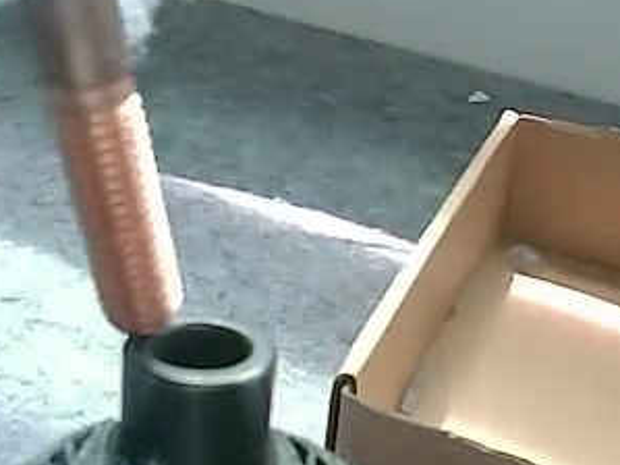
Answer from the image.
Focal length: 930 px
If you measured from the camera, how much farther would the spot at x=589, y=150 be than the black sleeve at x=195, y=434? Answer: 227 mm.
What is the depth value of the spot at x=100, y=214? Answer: The depth is 99 mm.
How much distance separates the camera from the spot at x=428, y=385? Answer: Estimated at 291 mm.
